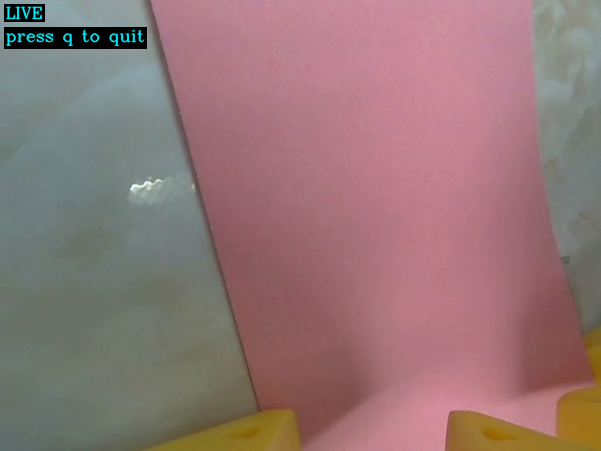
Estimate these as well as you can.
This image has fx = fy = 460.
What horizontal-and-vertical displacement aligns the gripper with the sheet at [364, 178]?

Left: 0.2 cm, up: 4.6 cm.

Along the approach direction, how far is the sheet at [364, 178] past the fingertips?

Approx. 2.5 cm.

